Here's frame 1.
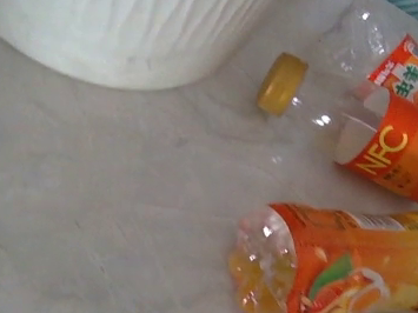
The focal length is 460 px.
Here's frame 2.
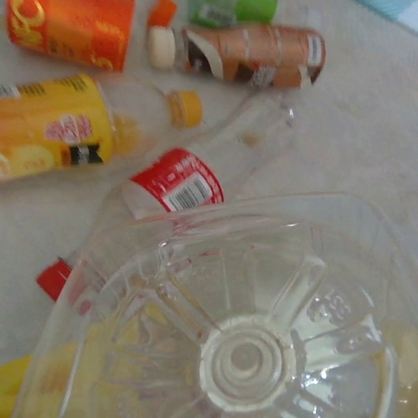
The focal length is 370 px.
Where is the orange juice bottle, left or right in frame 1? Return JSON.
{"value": "right"}
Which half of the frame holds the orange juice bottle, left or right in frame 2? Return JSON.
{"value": "left"}
